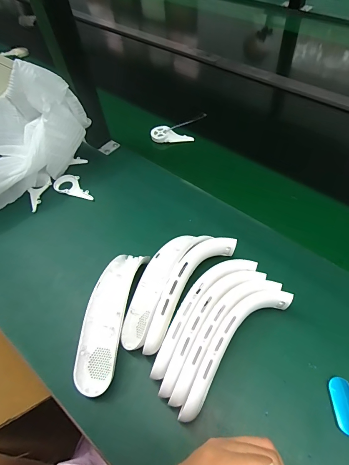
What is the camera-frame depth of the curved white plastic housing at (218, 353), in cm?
37.5
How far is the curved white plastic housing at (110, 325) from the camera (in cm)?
42.1
